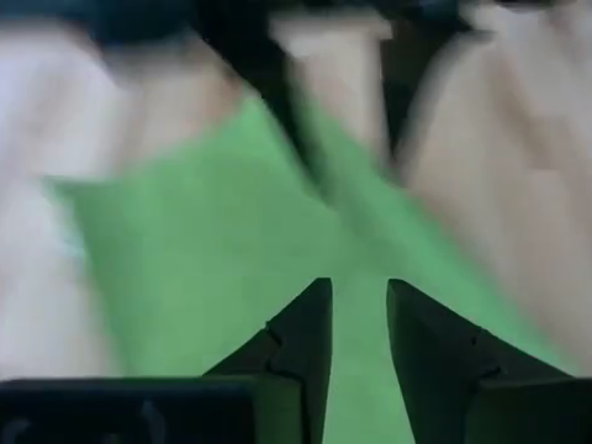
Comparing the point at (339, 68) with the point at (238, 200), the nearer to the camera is the point at (238, 200).
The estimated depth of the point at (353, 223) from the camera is 22.8 cm.
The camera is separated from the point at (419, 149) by 25.0 cm.
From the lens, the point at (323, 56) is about 30.1 cm away.
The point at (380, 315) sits 20.2 cm from the camera.
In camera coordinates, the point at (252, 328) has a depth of 20.7 cm.
